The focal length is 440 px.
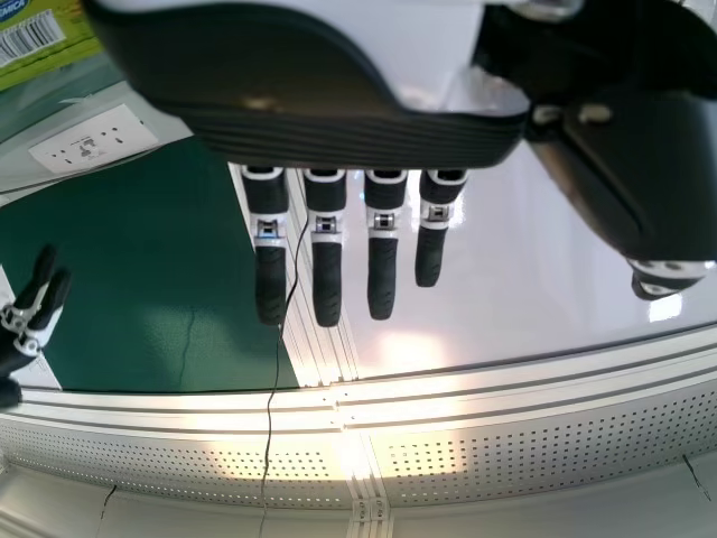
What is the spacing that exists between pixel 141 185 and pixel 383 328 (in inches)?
15.97

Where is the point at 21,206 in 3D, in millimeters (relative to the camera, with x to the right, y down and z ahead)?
(-590, -85, 605)

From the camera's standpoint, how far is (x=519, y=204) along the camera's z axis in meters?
0.530

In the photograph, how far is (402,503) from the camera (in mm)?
810

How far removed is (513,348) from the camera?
62.6 cm

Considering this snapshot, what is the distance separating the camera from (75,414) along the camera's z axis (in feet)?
2.672

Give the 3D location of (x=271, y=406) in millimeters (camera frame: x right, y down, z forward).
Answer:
(-165, 255, 715)

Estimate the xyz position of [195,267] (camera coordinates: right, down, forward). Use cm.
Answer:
(-25.5, 1.6, 62.0)

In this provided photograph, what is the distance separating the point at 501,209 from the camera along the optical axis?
0.535 metres

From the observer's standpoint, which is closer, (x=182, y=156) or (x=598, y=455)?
(x=182, y=156)

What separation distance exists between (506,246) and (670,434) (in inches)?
21.84

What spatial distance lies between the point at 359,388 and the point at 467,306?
0.720 ft

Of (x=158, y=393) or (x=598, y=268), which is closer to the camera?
(x=598, y=268)

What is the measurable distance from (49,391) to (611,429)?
1166 mm

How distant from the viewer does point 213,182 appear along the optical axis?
560 mm

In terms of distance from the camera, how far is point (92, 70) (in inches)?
17.48

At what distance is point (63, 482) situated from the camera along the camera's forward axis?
950 millimetres

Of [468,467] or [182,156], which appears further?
[468,467]

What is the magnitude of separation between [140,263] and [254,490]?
1.796 feet

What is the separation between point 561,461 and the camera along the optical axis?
0.723m

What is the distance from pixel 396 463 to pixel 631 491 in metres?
0.492
